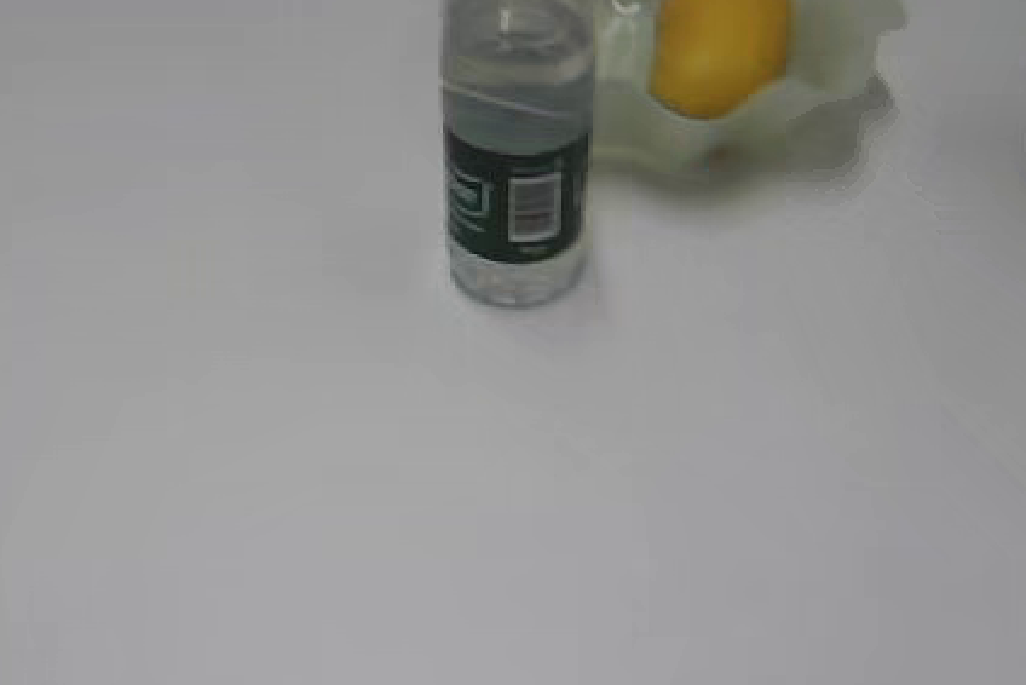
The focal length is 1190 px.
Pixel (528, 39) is 115 mm above the table.
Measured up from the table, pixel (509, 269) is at 21 mm.
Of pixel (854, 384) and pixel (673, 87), pixel (673, 87) is higher.
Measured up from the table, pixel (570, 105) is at 90 mm.
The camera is 345 mm above the table.
